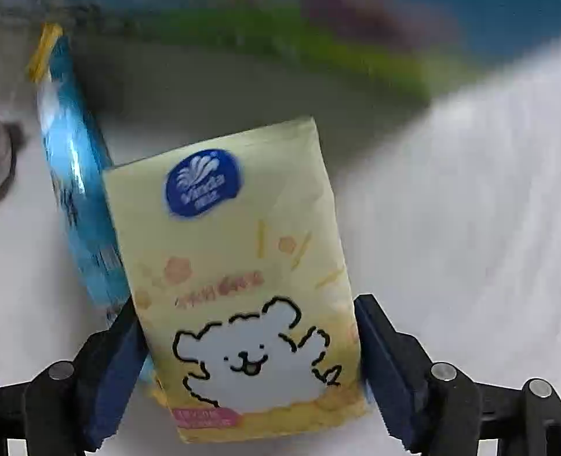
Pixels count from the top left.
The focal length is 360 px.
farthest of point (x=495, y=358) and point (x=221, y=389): point (x=495, y=358)
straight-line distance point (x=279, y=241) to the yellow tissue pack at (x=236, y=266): 1.2 centimetres
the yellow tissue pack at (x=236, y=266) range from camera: 8.9 centimetres
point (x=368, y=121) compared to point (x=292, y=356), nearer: point (x=292, y=356)
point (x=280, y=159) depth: 8.6 centimetres
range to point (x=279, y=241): 8.8 centimetres
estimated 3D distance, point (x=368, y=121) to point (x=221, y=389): 12.7 centimetres
